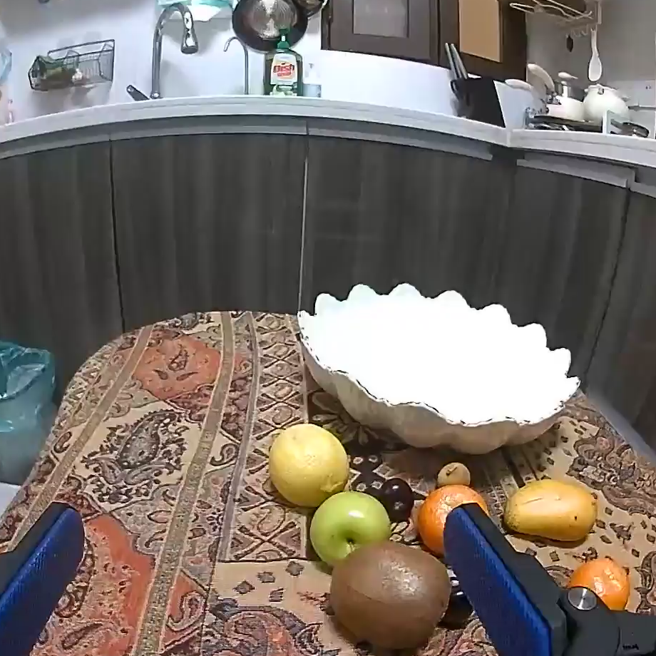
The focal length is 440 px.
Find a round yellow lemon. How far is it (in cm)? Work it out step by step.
Location: (306, 455)
Edge pixels: (275, 485), (339, 442)
Span in pixels = √((339 - 275)² + (485 - 442)²) = 77 px
Real span ≈ 5.1 cm
Distance from the camera = focal length × real span / span in pixels = 440 × 5.1 / 77 = 29.1 cm
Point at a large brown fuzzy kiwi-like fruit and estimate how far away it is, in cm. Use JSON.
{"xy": [389, 596], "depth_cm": 18.3}
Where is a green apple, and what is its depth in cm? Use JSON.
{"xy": [349, 519], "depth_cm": 23.7}
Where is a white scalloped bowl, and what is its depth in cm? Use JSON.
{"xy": [441, 371], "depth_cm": 46.1}
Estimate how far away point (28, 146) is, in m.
0.753
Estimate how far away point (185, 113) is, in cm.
71.9
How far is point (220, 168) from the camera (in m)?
0.792
